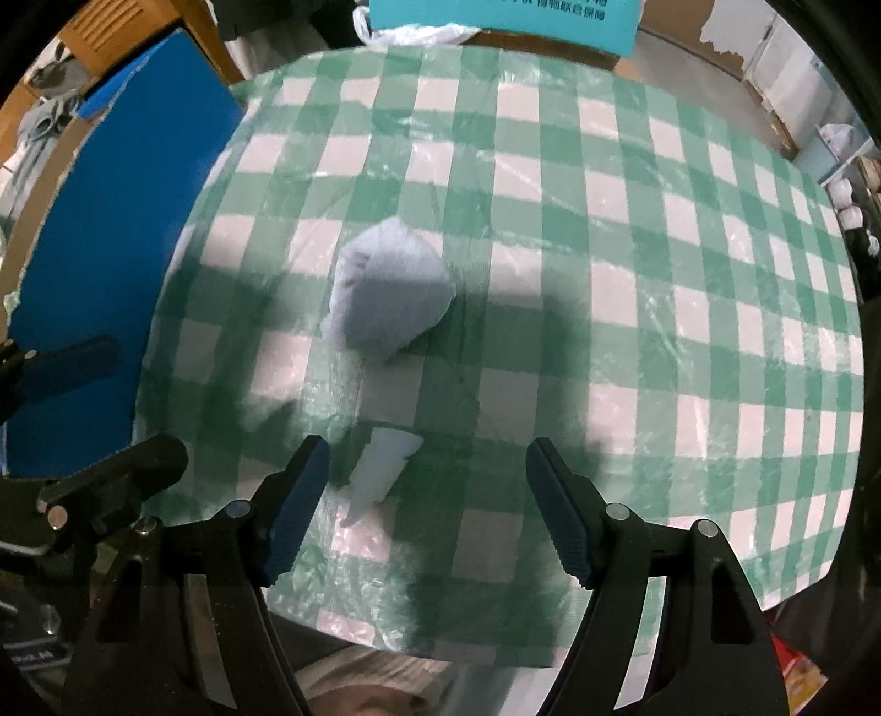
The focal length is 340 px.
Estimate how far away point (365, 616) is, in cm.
12.9
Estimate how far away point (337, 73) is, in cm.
19.0
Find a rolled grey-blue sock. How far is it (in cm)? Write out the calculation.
Pixel: (387, 292)
Edges: (321, 335), (435, 250)
Size in pixels = sqrt((435 - 321)^2 + (335 - 250)^2) = 142 px
Real size ≈ 6.3 cm
Distance = focal length * real size / size in pixels = 340 * 6.3 / 142 = 15.1 cm
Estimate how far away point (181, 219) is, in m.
0.19
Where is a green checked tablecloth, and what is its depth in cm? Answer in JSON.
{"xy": [634, 231], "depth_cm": 17.0}
